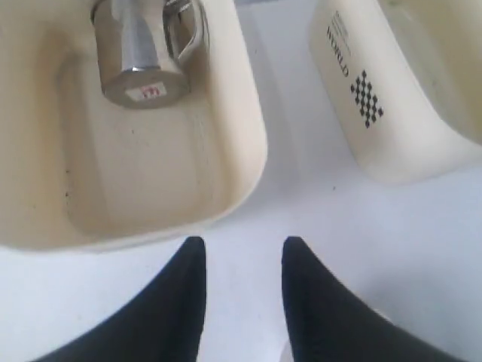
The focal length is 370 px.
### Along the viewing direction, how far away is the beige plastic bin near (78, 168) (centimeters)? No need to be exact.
36 cm.

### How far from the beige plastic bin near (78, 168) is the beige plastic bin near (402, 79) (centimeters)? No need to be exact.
30 cm.

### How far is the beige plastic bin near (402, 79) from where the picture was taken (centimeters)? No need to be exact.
28 cm.

